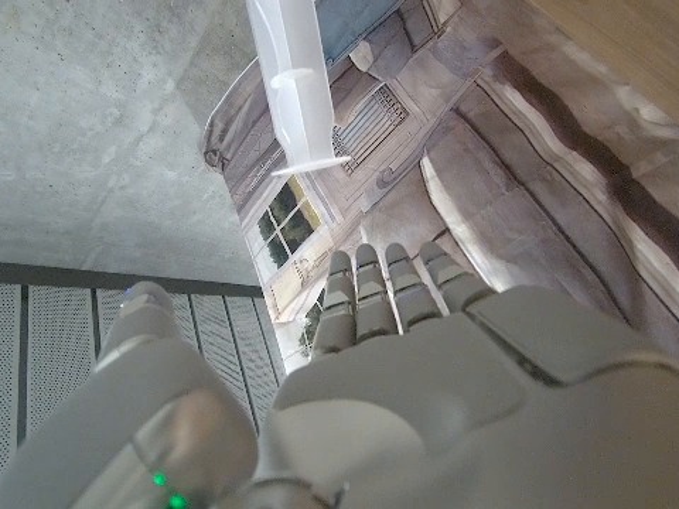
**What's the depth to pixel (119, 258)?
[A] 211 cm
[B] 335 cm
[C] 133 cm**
C

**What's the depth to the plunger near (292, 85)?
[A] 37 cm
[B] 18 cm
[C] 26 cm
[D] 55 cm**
B

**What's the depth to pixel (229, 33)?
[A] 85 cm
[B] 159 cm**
A

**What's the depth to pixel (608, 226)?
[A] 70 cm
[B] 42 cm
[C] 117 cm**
B

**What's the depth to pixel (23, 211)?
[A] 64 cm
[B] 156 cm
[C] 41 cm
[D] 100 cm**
D

